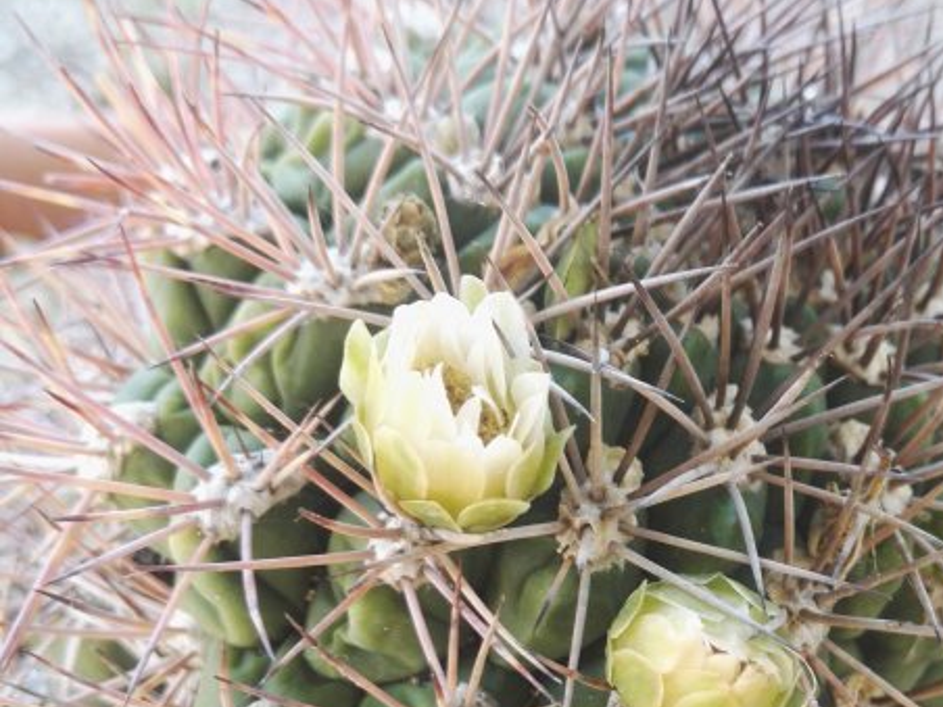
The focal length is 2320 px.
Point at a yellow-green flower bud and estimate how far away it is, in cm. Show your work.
Location: (453, 409)
Edges: (422, 301), (489, 530)
Apparent span = √((489 − 422)² + (530 − 301)²) = 239 px
Real span ≈ 3.0 cm
Distance = focal length × real span ÷ apparent span = 2320 × 3.0 ÷ 239 = 29.1 cm
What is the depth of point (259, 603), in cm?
32.4
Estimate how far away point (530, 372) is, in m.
0.295
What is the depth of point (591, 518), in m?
0.303
